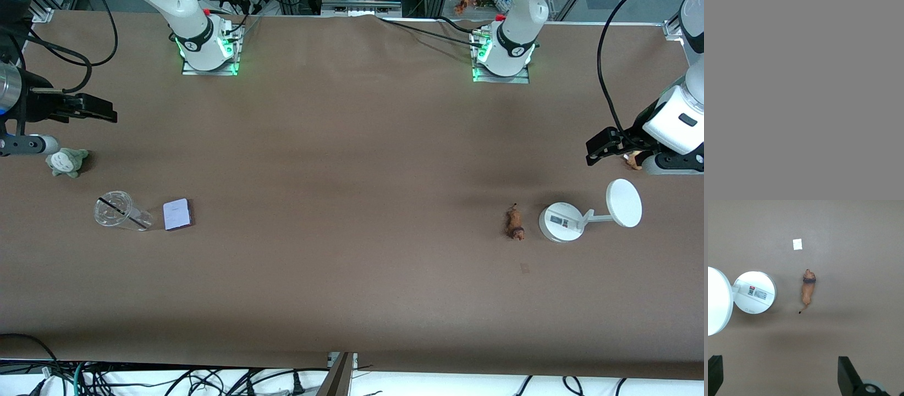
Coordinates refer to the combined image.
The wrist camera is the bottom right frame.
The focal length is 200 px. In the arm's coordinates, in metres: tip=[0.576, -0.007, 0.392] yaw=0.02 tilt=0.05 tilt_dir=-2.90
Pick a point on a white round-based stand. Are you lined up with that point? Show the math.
White round-based stand: at (754, 292)
Spot straight below the gripper: (796, 294)
Error right in the picture ≈ -0.115 m
Error up in the picture ≈ 0.010 m
Picture right, in the arm's axes = (cos(yaw), sin(yaw)) = (cos(0.02), sin(0.02)) = (1.000, 0.020)
Picture up, in the arm's axes = (-sin(yaw), cos(yaw)) = (-0.020, 1.000)
Move = error right × picture right + error up × picture up = -0.115 × (1.000, 0.020) + 0.010 × (-0.020, 1.000) = (-0.115, 0.008) m
Target = tip + move = (0.576, -0.007) + (-0.115, 0.008) = (0.461, 0.001) m
Length of the move = √((-0.115)² + 0.008²) = 0.115 m
Lined up (within 0.02 m)? 0.115 ≥ 0.02, so no
